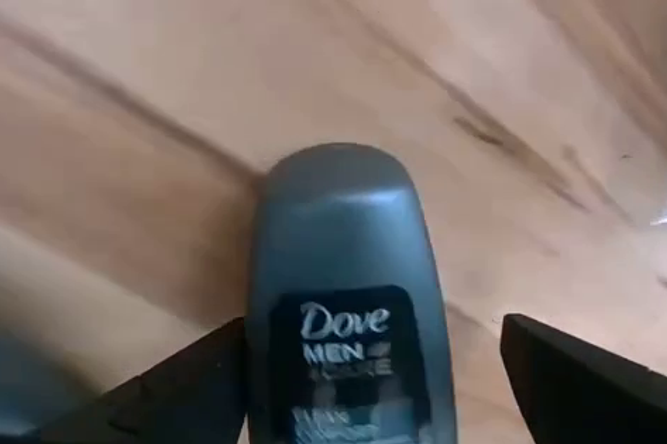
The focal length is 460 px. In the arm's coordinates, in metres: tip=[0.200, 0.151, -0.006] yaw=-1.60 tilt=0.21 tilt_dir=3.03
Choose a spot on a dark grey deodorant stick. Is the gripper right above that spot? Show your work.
Dark grey deodorant stick: at (351, 379)
Where the gripper would land: (387, 331)
Offset right in the image ≈ -0.008 m
Offset up in the image ≈ 0.011 m, after correcting for the viewing angle (in raw pixels, the point is below the landing spot)
Image right, in the arm's axes = (cos(yaw), sin(yaw)) = (cos(-1.60), sin(-1.60)) = (-0.029, -1.000)
Image up, in the arm's axes = (-sin(yaw), cos(yaw)) = (1.000, -0.029)
Move = offset right * image right + offset up * image up = -0.008 * (-0.029, -1.000) + 0.011 * (1.000, -0.029) = (0.011, 0.008) m
Target = tip + move = (0.200, 0.151) + (0.011, 0.008) = (0.211, 0.159) m
Distance to move = sqrt(0.011^2 + 0.008^2) = 0.014 m
Lined up (within 0.02 m)? 0.014 < 0.02, so yes
